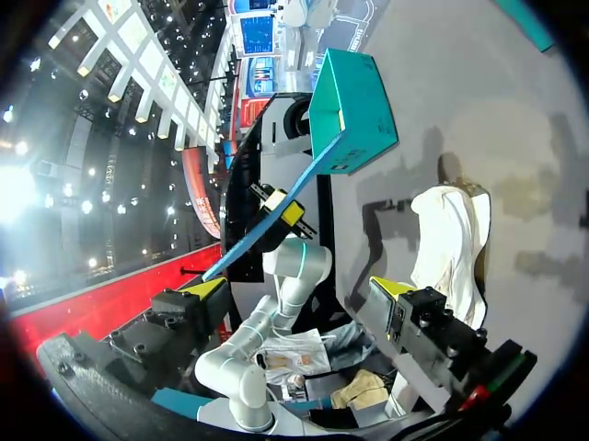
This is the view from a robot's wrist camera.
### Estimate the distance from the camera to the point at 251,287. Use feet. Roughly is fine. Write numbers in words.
Nine feet.

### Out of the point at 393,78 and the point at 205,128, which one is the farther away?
The point at 205,128.

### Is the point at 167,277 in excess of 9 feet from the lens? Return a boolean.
True

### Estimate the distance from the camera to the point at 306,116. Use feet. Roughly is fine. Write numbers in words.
Nine feet.

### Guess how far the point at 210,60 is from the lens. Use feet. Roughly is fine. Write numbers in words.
Nineteen feet.

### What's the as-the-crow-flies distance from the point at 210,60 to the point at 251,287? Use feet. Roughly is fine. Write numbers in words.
Twenty-nine feet.

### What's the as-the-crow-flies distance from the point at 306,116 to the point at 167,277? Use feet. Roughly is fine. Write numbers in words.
Twenty-one feet.

